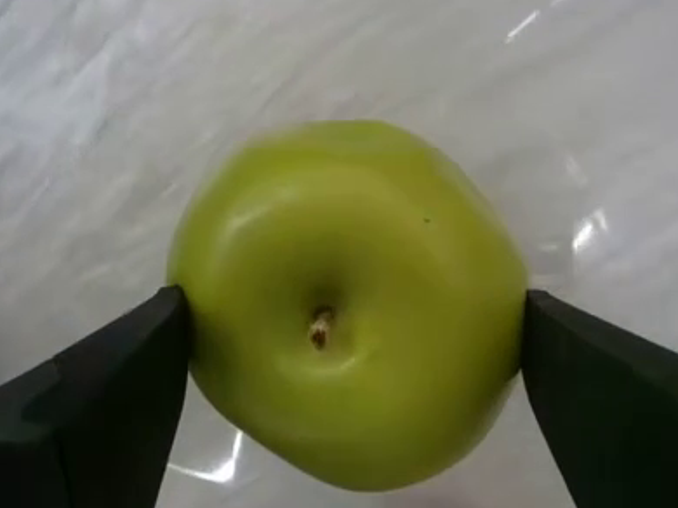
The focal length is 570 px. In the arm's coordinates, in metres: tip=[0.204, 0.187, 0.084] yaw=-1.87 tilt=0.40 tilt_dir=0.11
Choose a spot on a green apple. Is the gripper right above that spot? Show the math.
Green apple: pixel (348, 301)
Going straight down, the gripper lands at: (355, 313)
Gap right in the picture: about -0.001 m
Gap up in the picture: about 0.003 m
Picture right, in the arm's axes = (cos(yaw), sin(yaw)) = (cos(-1.87), sin(-1.87)) = (-0.295, -0.956)
Picture up, in the arm's axes = (-sin(yaw), cos(yaw)) = (0.956, -0.295)
Move = gap right * picture right + gap up * picture up = -0.001 * (-0.295, -0.956) + 0.003 * (0.956, -0.295) = (0.003, 0.000) m
Target = tip + move = (0.204, 0.187) + (0.003, 0.000) = (0.207, 0.187) m
Distance to move = sqrt(0.003^2 + 0.000^2) = 0.003 m
Lined up (within 0.02 m)? 0.003 < 0.02, so yes
